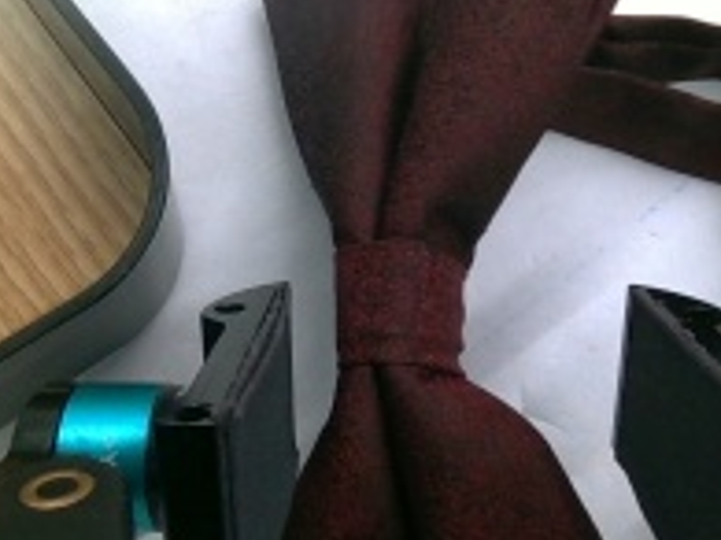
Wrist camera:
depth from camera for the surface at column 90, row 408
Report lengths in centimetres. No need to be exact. about 8 centimetres
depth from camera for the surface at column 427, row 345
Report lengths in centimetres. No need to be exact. about 10 centimetres
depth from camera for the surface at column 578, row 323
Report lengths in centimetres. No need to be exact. about 13 centimetres
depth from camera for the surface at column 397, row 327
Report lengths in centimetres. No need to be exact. about 10 centimetres
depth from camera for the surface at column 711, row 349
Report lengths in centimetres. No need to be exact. about 8 centimetres
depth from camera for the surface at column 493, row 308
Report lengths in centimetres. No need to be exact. about 13 centimetres
